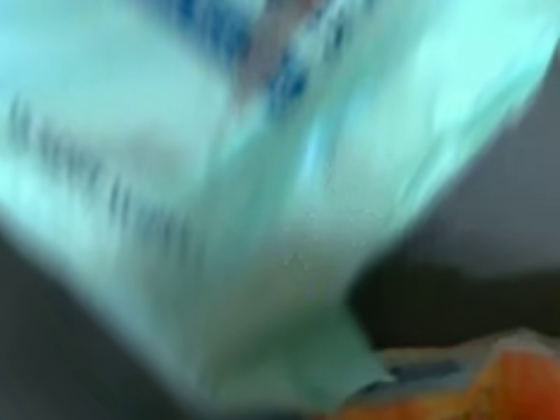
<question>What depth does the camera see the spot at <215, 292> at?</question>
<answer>9.0 centimeters</answer>
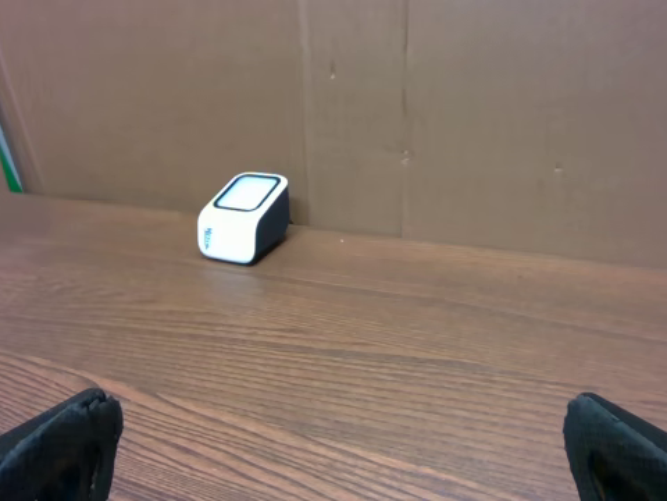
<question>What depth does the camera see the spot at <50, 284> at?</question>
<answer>56.2 centimeters</answer>
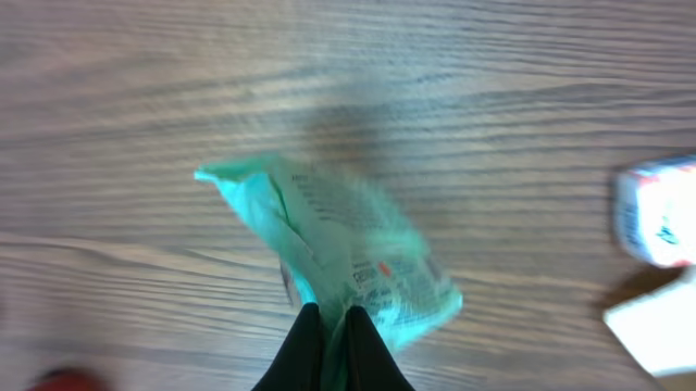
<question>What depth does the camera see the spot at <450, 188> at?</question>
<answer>21.7 centimeters</answer>
